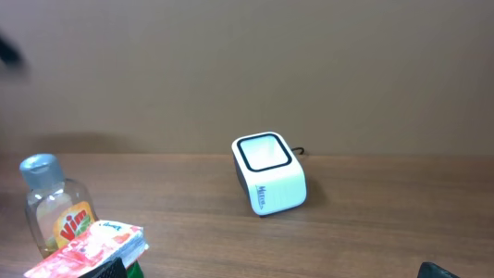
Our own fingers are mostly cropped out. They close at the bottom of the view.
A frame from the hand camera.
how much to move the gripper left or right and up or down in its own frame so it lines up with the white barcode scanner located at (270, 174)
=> 0.3 cm left; 12.4 cm down
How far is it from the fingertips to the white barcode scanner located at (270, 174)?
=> 34.8 cm
